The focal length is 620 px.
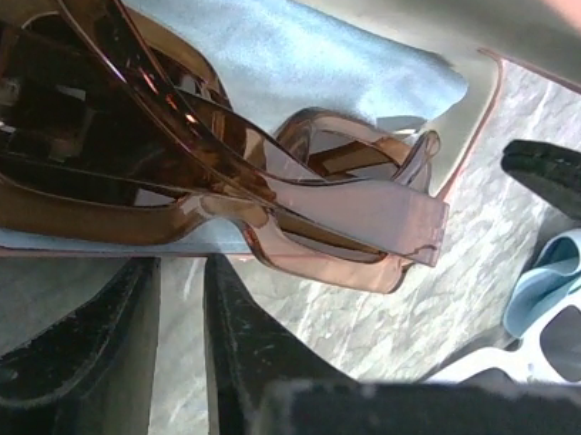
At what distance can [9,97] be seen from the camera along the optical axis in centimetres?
9.6

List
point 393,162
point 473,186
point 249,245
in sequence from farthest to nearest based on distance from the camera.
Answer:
point 473,186 > point 393,162 > point 249,245

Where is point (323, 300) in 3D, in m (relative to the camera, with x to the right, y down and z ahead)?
(0.010, 0.028, 0.211)

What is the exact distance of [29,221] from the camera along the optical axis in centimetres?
10.5

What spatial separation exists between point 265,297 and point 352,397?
156mm

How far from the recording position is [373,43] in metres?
0.146

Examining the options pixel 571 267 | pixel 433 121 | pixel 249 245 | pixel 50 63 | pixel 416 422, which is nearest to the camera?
pixel 416 422

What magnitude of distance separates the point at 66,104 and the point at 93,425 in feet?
0.188

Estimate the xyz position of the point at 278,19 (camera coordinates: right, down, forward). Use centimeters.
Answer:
(-0.3, -4.2, 12.9)

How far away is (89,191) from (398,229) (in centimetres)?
7.6

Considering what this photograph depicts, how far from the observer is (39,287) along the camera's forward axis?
0.132m

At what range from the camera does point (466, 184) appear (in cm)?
24.6

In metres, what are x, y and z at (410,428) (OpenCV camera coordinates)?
(0.006, 0.011, 0.034)

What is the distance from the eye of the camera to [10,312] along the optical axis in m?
0.130

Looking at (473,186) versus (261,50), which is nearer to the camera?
(261,50)

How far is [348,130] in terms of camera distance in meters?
0.152

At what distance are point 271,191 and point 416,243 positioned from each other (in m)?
0.045

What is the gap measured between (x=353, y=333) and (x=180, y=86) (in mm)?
142

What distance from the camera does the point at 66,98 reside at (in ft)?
0.333

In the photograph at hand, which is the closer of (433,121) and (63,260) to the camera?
(63,260)

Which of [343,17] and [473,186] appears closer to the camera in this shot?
[343,17]

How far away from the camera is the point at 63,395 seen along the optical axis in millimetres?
62

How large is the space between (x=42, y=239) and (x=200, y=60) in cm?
4.7
